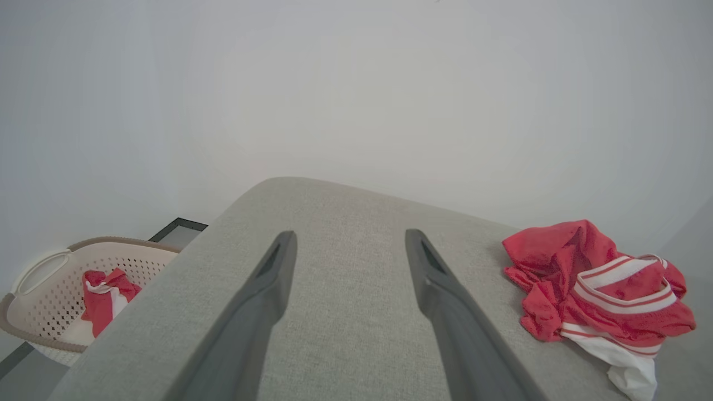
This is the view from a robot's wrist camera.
At what distance from the camera does the garment at (598, 292) appear? Report lengths in metres. No need to be exact. Just the number.
Answer:
0.28
depth from camera for point (379, 93)
Report lengths in metres. No need to be exact. Just the number.
Answer:
0.55
how far away is point (335, 36) from the garment at (598, 292)
Report lengths in metres. No need to be exact. Just the number.
Answer:
0.55
Distance of point (639, 366) from the lens? Report lengths in metres. No need to be exact. Just the number.
Answer:
0.23
